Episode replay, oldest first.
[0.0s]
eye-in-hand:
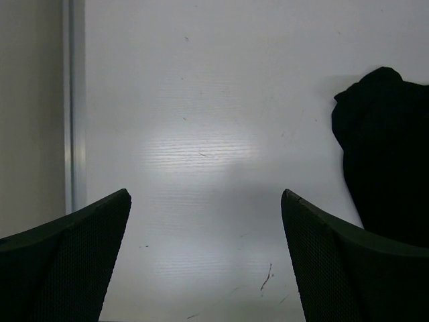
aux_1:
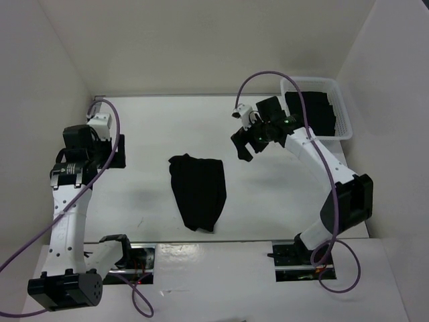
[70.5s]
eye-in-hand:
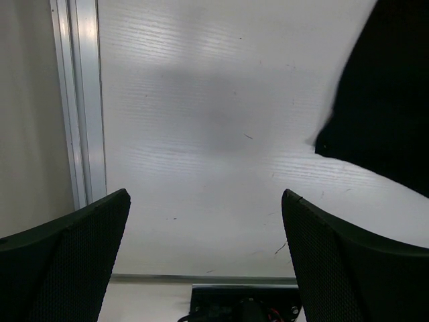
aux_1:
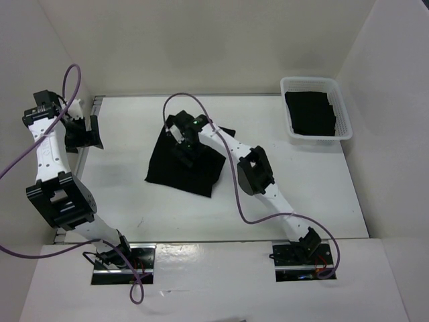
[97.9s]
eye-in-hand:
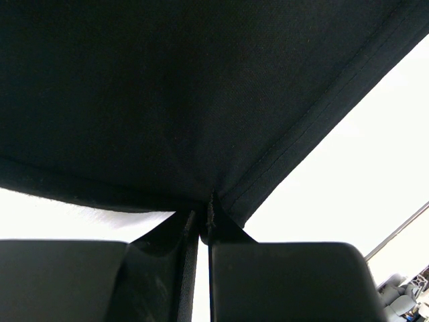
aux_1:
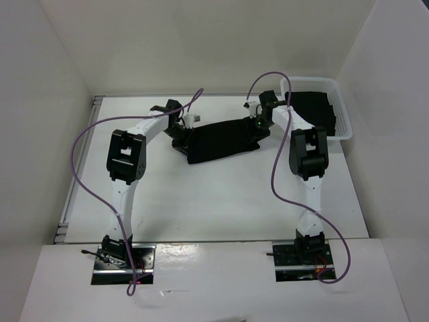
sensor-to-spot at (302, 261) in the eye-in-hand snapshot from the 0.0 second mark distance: 10.9 cm.
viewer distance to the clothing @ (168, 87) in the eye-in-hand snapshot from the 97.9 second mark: 11.1 cm.
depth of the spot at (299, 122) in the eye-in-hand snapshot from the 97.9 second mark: 16.0 cm.
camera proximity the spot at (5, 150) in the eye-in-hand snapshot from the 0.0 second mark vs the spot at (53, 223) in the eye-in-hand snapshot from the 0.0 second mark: The spot at (53, 223) in the eye-in-hand snapshot from the 0.0 second mark.
